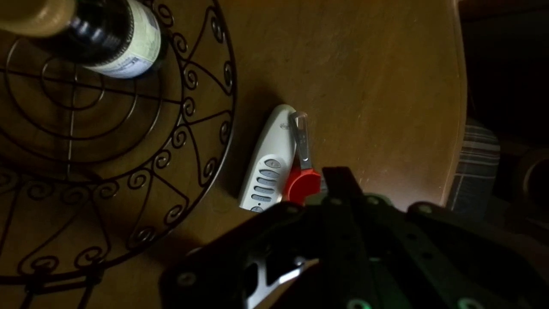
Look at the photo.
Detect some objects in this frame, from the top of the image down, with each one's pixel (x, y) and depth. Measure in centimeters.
1. dark glass bottle: [122, 39]; 18.7 cm
2. white remote control: [270, 165]; 37.0 cm
3. black wire basket: [95, 169]; 34.2 cm
4. red measuring scoop: [303, 181]; 37.7 cm

